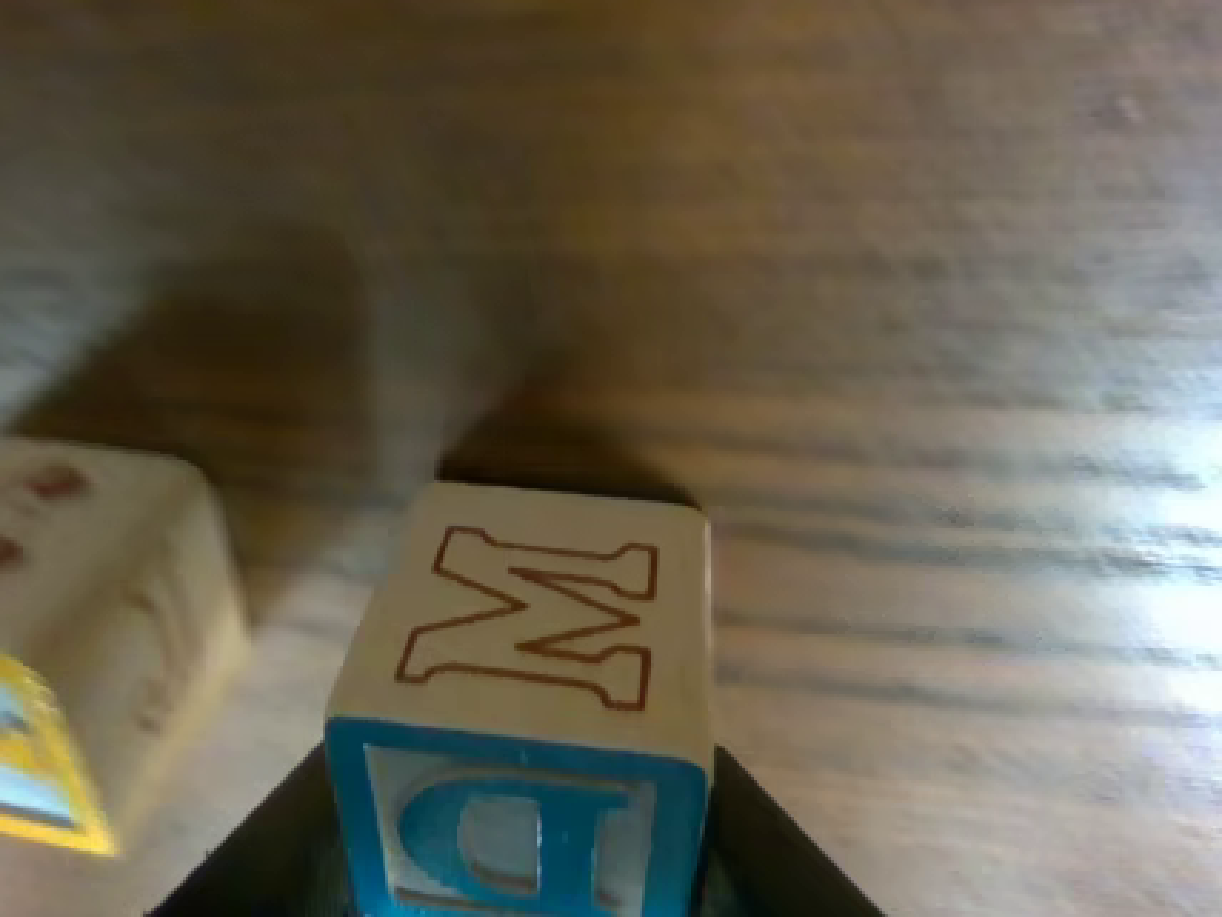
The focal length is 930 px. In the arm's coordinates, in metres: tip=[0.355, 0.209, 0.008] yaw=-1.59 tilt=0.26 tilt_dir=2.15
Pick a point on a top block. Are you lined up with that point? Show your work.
Top block: pixel (521, 744)
Spot straight below the gripper: (515, 785)
Offset right in the image ≈ 0.003 m
Offset up in the image ≈ 0.023 m
Image right, in the arm's axes = (cos(yaw), sin(yaw)) = (cos(-1.59), sin(-1.59)) = (-0.019, -1.000)
Image up, in the arm's axes = (-sin(yaw), cos(yaw)) = (1.000, -0.019)
Move = offset right · image right + offset up · image up = 0.003 · (-0.019, -1.000) + 0.023 · (1.000, -0.019) = (0.023, -0.003) m
New position = tip + move = (0.355, 0.209) + (0.023, -0.003) = (0.378, 0.206) m
Length of the move = √(0.023² + (-0.003)²) = 0.023 m
Lined up (within 0.02 m)? 0.023 ≥ 0.02, so no
